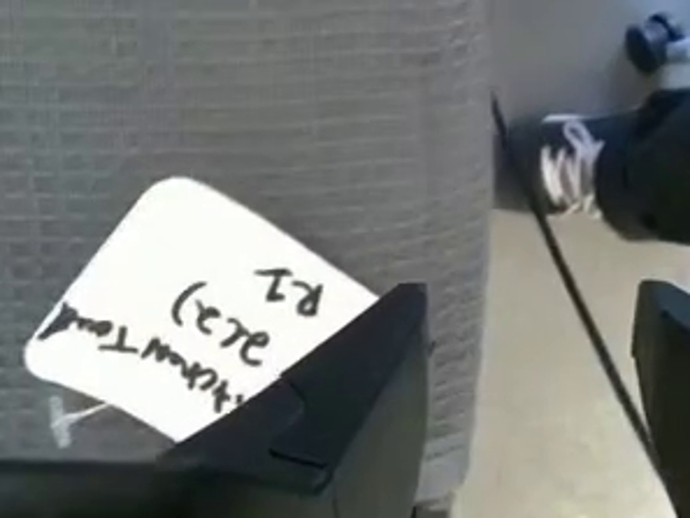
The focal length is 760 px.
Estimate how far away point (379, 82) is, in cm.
12.9
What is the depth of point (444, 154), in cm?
13.4
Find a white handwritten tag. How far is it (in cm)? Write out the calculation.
Position in the image: (205, 300)
Endpoints: (129, 412), (273, 227)
Apparent span = √((273 − 129)² + (412 − 227)²) = 234 px
True span ≈ 3.9 cm
Depth = focal length × true span ÷ apparent span = 760 × 3.9 ÷ 234 = 12.7 cm
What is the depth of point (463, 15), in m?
0.132
